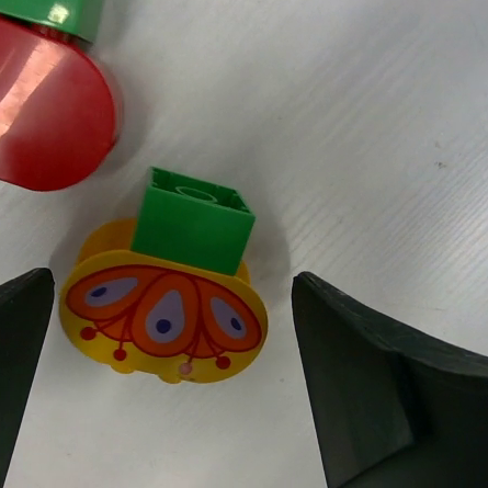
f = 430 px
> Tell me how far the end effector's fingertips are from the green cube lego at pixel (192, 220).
The green cube lego at pixel (192, 220) is 38 mm away.
